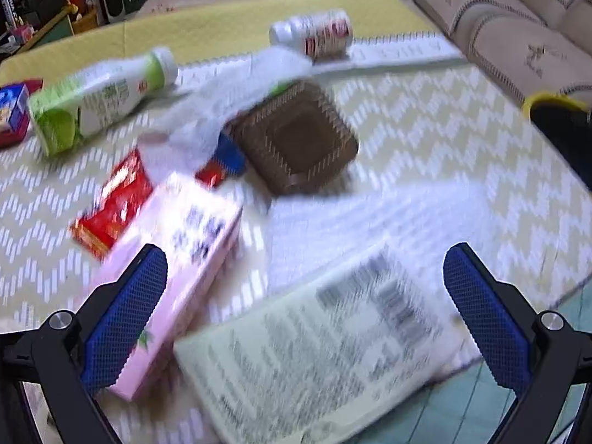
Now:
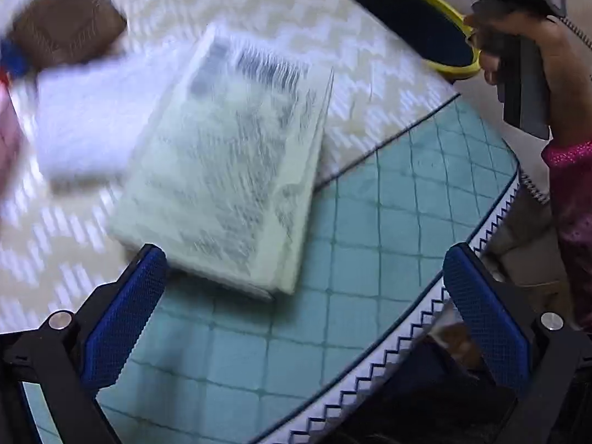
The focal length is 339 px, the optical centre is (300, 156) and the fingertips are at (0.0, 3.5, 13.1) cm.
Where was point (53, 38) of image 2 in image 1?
[291, 161]
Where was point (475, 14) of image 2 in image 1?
out of view
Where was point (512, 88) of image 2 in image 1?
out of view
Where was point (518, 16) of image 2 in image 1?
out of view
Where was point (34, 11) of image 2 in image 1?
[271, 124]
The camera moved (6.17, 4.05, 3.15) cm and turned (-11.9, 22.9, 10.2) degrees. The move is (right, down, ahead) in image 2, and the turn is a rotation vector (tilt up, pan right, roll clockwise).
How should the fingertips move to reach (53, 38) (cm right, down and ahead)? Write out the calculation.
Same point in image 1: (291, 161)
Lens distortion: too large to triangulate
Depth by eye ≈ 15.9 cm
Right of the camera ≈ -15.2 cm
Down from the camera ≈ -7.3 cm
Offset = (right, down, depth) − fingertips = (-15.2, -7.3, 15.9) − (0.0, 3.5, 13.1) = (-15.2, -10.8, 2.8) cm
Would closing now pinch that exact spot? no
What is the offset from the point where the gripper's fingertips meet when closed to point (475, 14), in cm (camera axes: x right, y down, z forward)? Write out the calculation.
Same point in image 1: out of view, so can't triangulate
Depth by eye ≈ 25.4 cm
Right of the camera ≈ 15.6 cm
Down from the camera ≈ -12.7 cm
Offset = (right, down, depth) − fingertips = (15.6, -12.7, 25.4) − (0.0, 3.5, 13.1) = (15.6, -16.2, 12.3) cm
Would closing now pinch that exact spot? no
